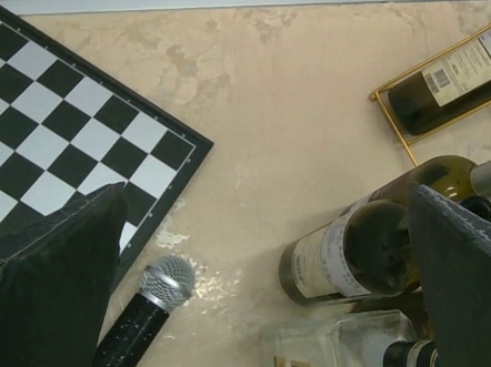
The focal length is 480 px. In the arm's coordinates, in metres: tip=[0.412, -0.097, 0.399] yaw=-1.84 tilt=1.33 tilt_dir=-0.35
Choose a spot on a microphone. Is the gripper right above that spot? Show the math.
Microphone: pixel (168, 278)
Where the gripper would land: (169, 302)
Error right in the image ≈ -0.003 m
Error up in the image ≈ 0.020 m
Image right, in the arm's axes = (cos(yaw), sin(yaw)) = (cos(-1.84), sin(-1.84)) = (-0.266, -0.964)
Image up, in the arm's axes = (-sin(yaw), cos(yaw)) = (0.964, -0.266)
Move = error right * image right + error up * image up = -0.003 * (-0.266, -0.964) + 0.020 * (0.964, -0.266) = (0.020, -0.002) m
New position = tip + move = (0.412, -0.097) + (0.020, -0.002) = (0.432, -0.099) m
Length of the move = sqrt(0.020^2 + (-0.002)^2) = 0.02010 m
Lined up (within 0.02 m)? 0.02010 >= 0.02, so no
